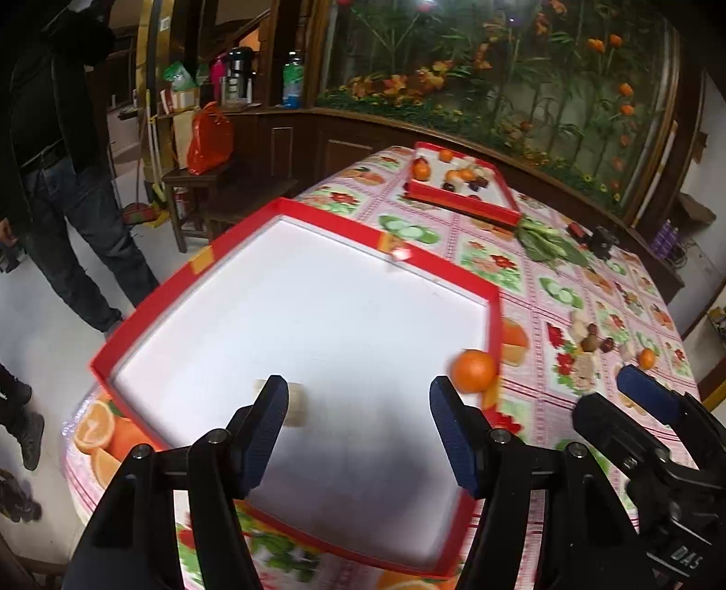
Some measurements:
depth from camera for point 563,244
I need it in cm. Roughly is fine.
44cm.

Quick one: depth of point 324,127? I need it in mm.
1193mm.

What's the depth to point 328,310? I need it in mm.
230mm.

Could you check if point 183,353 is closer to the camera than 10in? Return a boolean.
True

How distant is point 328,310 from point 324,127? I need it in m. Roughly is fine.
1.28m.

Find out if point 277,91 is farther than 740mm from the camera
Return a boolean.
True

